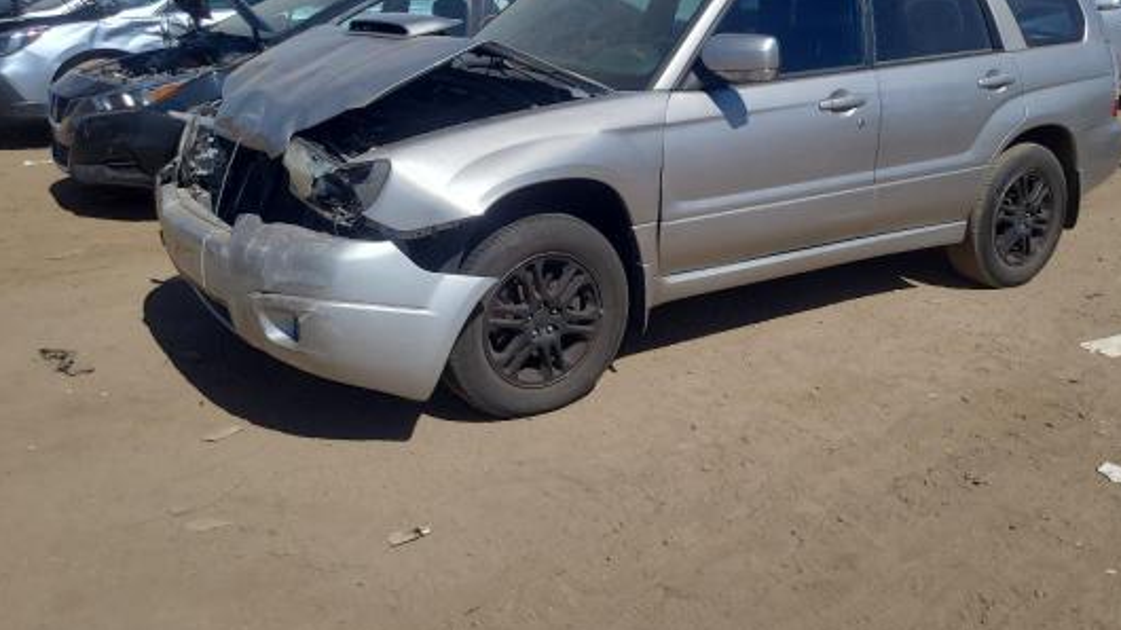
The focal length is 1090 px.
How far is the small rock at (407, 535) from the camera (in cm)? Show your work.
Edge pixels: (388, 542), (431, 529)
Actual span ≈ 13.7 cm
Apparent span = √((431 - 388)² + (542 - 529)²) = 45 px
Distance = focal length × actual span / apparent span = 1090 × 13.7 / 45 = 331.8 cm
